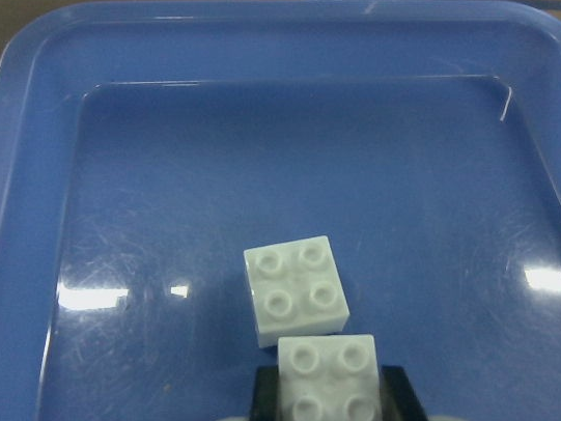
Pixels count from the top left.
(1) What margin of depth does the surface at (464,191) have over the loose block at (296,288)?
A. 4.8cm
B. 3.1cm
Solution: A
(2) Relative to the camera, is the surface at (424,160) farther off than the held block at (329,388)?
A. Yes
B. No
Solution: A
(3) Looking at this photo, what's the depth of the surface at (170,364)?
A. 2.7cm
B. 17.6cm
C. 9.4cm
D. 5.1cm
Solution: B
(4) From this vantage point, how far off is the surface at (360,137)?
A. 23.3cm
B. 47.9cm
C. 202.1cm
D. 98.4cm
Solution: A
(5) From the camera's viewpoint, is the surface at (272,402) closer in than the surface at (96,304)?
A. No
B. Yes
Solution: B
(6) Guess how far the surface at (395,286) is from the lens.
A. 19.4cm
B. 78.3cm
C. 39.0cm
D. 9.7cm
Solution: A
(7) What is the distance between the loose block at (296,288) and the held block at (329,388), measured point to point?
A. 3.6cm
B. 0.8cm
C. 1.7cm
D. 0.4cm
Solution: A
